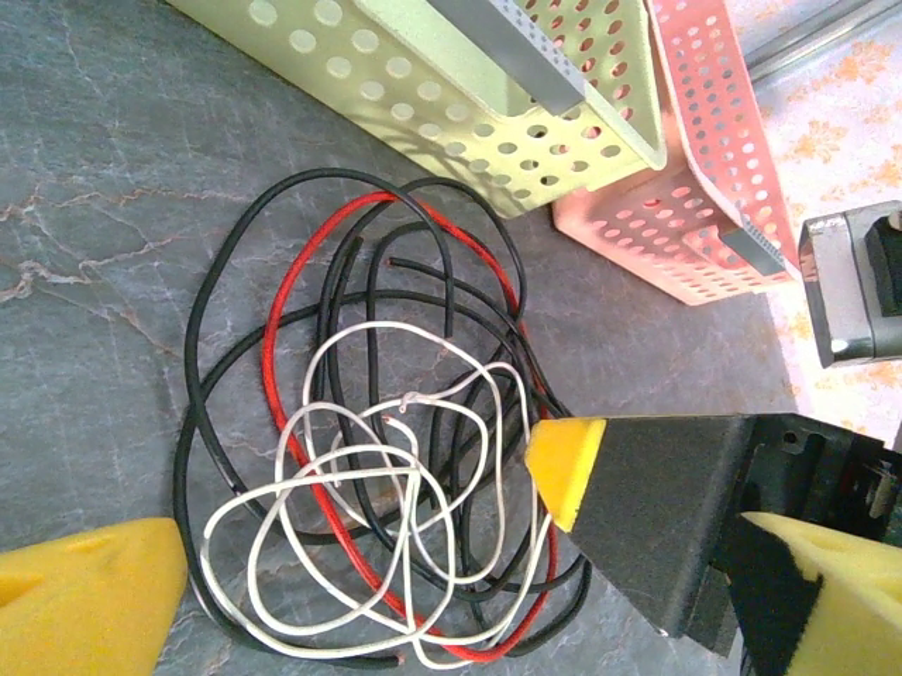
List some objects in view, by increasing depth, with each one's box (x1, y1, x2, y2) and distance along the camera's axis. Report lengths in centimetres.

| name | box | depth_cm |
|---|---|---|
| black cable | [366, 223, 516, 508] | 18.0 |
| white cable | [200, 321, 551, 670] | 18.8 |
| light green plastic basket | [169, 0, 665, 217] | 19.4 |
| black cable | [173, 169, 591, 656] | 25.7 |
| pink plastic basket | [554, 0, 798, 304] | 30.9 |

